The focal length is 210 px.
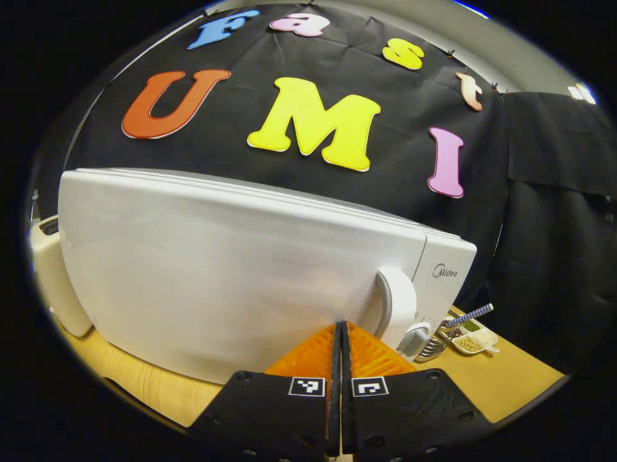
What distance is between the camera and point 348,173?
1.963ft

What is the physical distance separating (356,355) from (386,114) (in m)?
0.761

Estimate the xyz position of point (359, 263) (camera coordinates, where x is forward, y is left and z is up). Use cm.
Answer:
(13.6, -3.5, -2.5)

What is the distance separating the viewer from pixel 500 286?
62.2 centimetres

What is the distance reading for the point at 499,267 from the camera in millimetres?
655

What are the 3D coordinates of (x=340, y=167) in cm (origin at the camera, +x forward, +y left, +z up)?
(59.1, -9.3, 21.8)

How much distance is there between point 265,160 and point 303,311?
1.679ft

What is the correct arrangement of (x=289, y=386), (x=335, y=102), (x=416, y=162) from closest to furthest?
1. (x=289, y=386)
2. (x=335, y=102)
3. (x=416, y=162)

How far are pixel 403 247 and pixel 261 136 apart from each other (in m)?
0.532

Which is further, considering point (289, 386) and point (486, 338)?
point (486, 338)

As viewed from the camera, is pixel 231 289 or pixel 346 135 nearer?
pixel 231 289

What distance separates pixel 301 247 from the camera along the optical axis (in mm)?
125

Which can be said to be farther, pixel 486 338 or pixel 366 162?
pixel 366 162

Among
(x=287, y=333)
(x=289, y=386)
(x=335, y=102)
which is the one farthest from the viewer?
(x=335, y=102)

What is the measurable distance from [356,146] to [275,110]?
11.08 inches

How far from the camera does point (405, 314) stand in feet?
0.402

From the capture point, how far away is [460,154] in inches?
24.49

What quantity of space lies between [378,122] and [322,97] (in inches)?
8.28

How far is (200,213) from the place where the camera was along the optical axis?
109 millimetres

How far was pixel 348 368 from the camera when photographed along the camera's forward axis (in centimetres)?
7.9

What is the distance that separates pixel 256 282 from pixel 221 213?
52 millimetres

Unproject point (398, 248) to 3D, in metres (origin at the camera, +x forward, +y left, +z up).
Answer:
(0.141, -0.066, -0.015)

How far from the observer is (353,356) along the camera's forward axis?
0.302 ft
